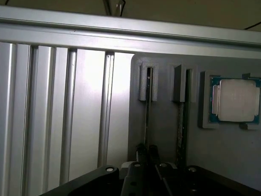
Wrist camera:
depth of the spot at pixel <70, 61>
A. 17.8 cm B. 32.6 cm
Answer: A. 17.8 cm
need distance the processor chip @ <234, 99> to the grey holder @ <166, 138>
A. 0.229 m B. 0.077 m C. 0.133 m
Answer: B. 0.077 m
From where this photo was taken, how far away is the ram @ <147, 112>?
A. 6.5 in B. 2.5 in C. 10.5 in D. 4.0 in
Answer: A. 6.5 in
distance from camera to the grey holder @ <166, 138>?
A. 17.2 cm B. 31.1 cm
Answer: A. 17.2 cm
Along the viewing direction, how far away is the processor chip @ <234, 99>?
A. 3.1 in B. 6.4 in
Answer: B. 6.4 in
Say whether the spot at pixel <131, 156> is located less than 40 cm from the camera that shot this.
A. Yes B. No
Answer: A. Yes
